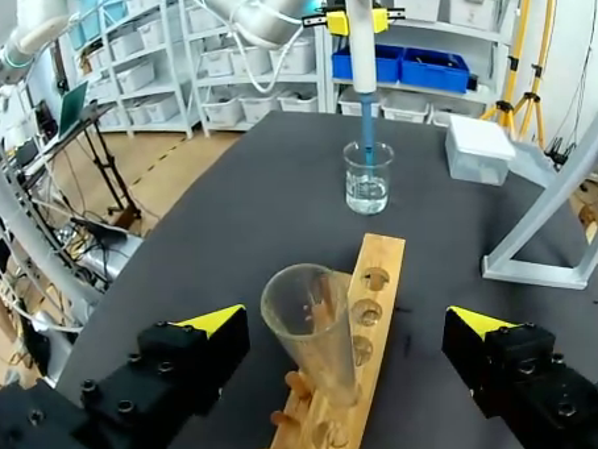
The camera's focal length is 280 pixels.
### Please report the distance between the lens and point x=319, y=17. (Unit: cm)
29

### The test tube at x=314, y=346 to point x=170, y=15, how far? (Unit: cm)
289

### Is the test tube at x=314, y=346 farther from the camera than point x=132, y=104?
no

